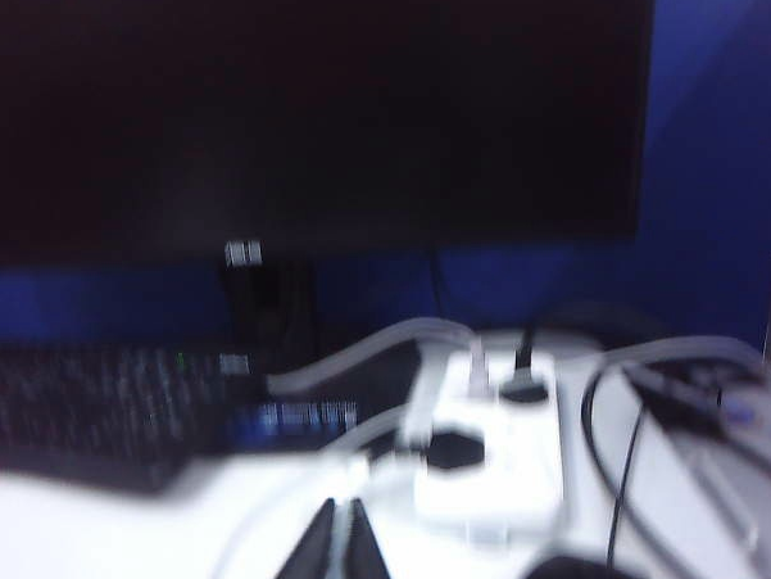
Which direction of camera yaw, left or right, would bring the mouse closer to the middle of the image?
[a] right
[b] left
[a]
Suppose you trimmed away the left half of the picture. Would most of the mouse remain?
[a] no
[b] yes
[b]
